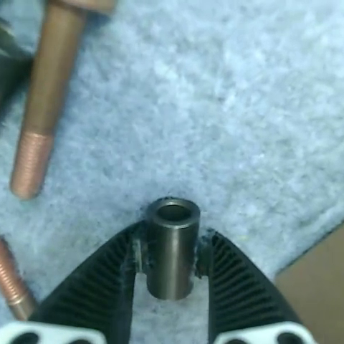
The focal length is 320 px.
> What depth does the camera see the surface at column 98, row 29 at in inches? Answer in JSON.
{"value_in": 3.4}
> What depth does the camera see the cardboard box at column 338, row 309 at in inches? Answer in JSON.
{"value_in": 3.6}
> What depth does the camera see the surface at column 141, row 25 at in inches? Answer in JSON.
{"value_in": 3.4}
> What depth does the camera see the surface at column 264, row 220 at in inches? Answer in JSON.
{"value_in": 4.4}
